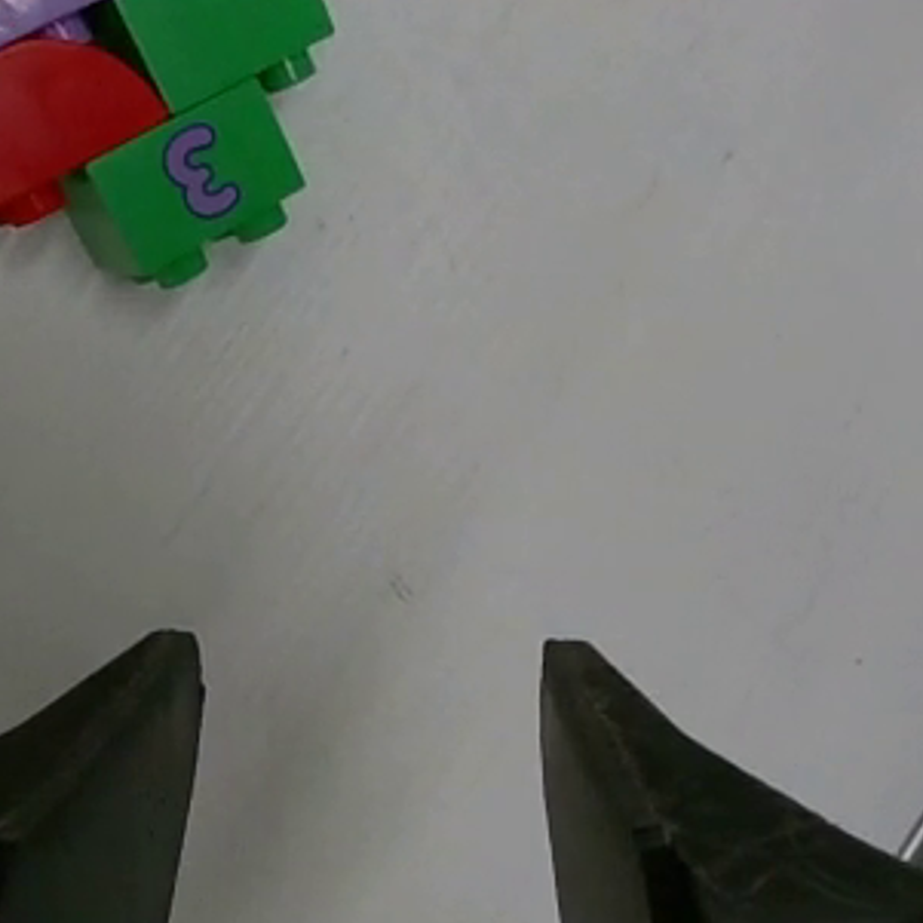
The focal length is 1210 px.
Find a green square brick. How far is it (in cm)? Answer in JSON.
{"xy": [203, 179], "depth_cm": 19.1}
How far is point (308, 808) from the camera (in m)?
0.26
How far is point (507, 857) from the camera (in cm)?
29.4
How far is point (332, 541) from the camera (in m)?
0.25
